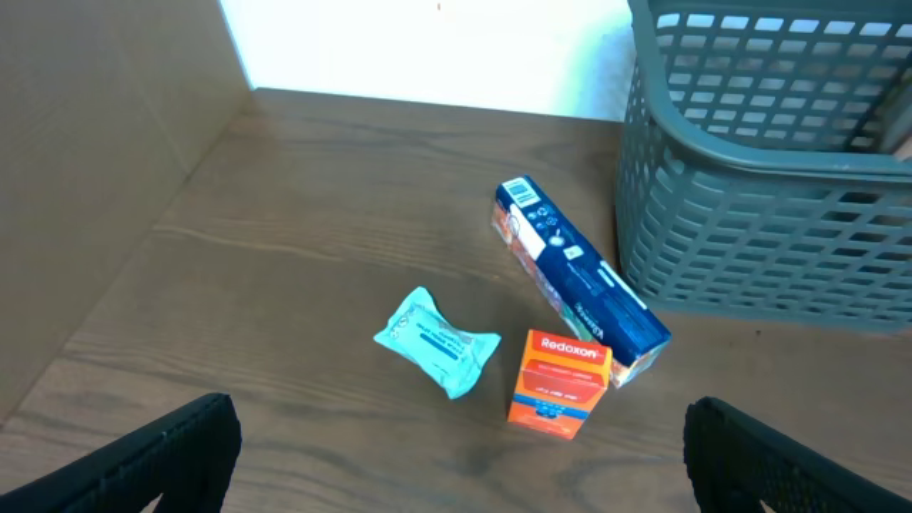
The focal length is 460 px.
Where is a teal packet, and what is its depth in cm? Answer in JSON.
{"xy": [451, 351], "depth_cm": 48.7}
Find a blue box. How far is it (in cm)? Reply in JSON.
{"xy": [603, 311], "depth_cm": 47.4}
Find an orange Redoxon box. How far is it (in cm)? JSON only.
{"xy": [565, 371], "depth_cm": 36.3}
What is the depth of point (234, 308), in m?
0.568
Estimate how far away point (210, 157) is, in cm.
73.4
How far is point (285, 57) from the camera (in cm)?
78.5
